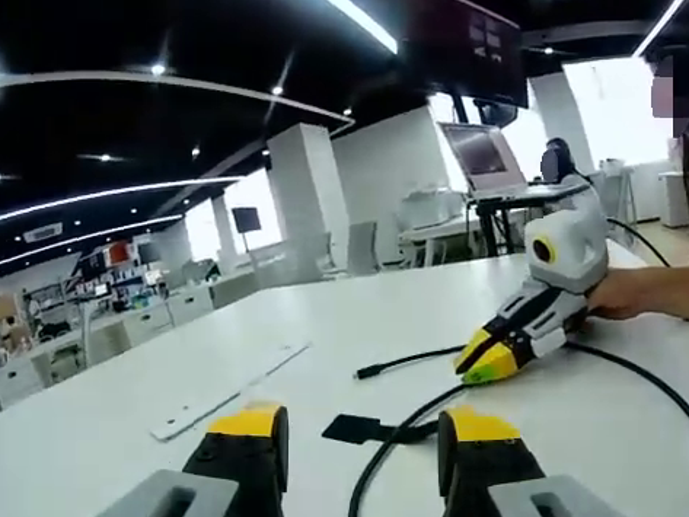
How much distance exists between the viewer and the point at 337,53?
9.326ft

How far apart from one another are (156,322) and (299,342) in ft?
6.114

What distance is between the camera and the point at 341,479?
17.9cm

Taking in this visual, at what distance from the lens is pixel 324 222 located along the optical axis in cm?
412.5

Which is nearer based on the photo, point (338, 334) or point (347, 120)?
point (338, 334)

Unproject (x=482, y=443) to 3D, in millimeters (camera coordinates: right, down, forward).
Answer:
(40, 54, 72)

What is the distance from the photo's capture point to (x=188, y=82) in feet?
7.122

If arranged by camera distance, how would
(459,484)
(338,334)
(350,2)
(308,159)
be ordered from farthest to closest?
(308,159) > (350,2) > (338,334) > (459,484)

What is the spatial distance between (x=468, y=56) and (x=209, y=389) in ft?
3.298

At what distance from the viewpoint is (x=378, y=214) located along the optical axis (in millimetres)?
4960

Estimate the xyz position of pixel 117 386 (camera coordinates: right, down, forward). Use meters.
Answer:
(-0.444, 0.243, 0.436)

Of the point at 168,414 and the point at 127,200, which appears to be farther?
the point at 127,200

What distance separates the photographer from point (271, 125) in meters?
4.286

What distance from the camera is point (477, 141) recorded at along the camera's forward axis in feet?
2.748

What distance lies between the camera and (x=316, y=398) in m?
0.310

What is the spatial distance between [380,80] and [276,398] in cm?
423.8

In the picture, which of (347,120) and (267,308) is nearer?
(267,308)

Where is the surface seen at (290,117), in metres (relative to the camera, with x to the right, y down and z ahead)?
(-0.816, -2.093, 4.185)

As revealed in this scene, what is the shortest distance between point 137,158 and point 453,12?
14.899 ft

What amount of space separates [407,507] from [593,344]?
24.3 centimetres

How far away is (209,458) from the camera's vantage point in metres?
0.062

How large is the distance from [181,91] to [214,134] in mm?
1287

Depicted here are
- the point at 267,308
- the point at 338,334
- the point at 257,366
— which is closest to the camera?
the point at 257,366
